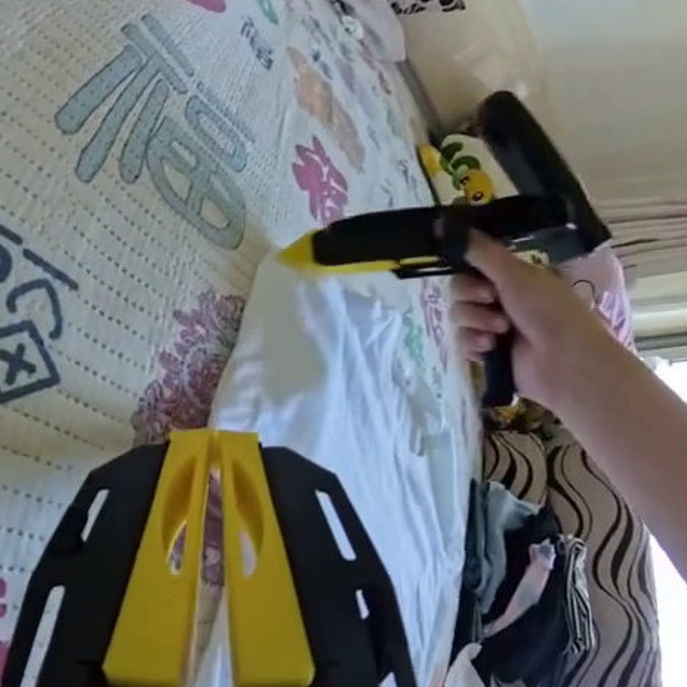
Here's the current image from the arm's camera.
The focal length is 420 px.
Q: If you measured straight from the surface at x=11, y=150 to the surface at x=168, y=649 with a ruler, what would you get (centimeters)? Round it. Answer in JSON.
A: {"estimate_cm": 16}
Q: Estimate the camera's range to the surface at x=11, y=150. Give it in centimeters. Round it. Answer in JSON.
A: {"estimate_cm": 11}
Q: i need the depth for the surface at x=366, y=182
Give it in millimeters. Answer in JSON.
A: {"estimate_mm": 485}
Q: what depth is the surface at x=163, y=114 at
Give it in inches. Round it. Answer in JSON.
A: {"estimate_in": 8}
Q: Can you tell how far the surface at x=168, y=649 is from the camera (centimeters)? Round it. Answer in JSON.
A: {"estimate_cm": 5}
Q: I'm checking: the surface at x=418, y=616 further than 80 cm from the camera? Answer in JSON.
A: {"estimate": false}
